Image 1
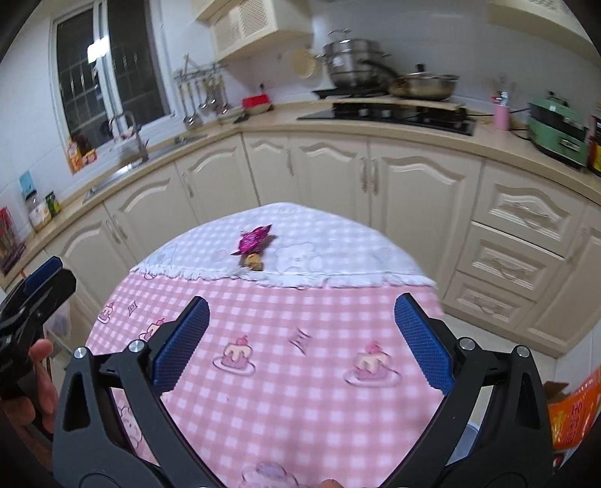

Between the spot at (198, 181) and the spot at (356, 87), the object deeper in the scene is the spot at (198, 181).
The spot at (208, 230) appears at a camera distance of 0.473 m.
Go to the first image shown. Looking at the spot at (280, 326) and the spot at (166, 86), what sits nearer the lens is the spot at (280, 326).
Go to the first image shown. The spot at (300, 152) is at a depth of 1.007 m.
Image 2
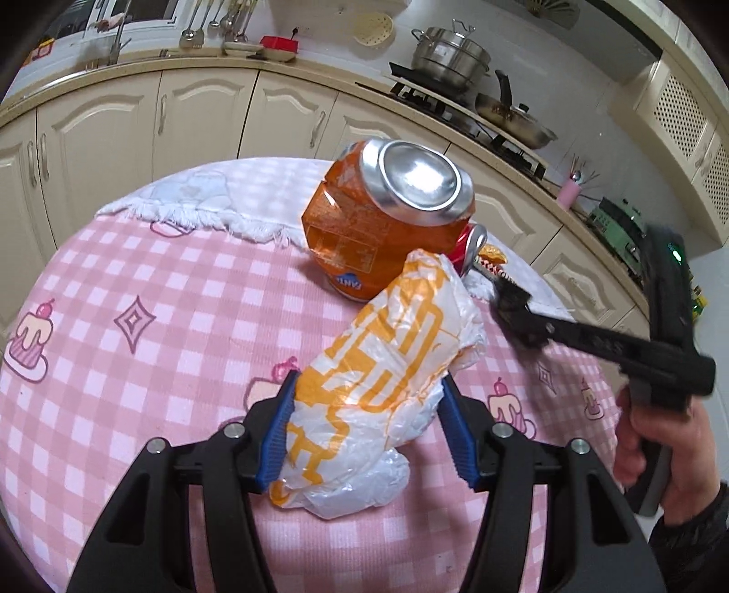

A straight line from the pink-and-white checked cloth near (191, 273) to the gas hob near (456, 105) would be 0.915 m long.
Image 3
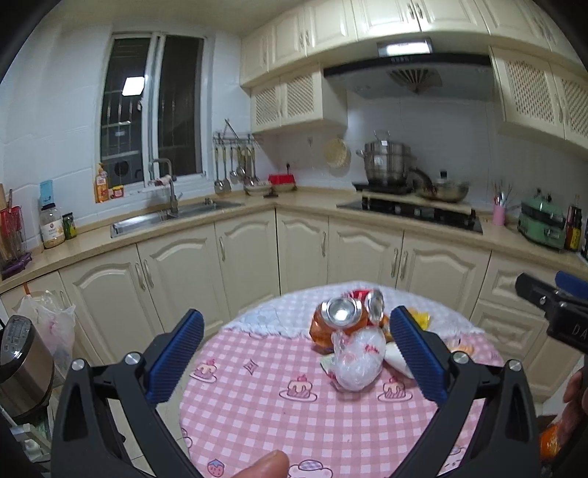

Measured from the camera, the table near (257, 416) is 0.243 m away.
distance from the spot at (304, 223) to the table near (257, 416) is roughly 1.105 m
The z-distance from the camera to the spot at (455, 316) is 0.400 m.
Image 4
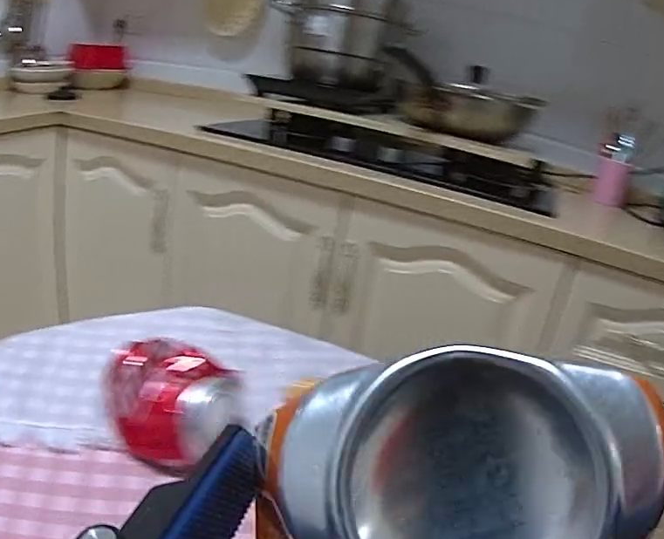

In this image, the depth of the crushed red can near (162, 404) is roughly 0.344 m.
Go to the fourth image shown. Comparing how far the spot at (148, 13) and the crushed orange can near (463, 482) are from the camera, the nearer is the crushed orange can near (463, 482).
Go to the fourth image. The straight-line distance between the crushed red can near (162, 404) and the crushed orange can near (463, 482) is 0.294 m.
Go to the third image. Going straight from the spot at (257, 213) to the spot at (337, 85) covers 1.088 m.
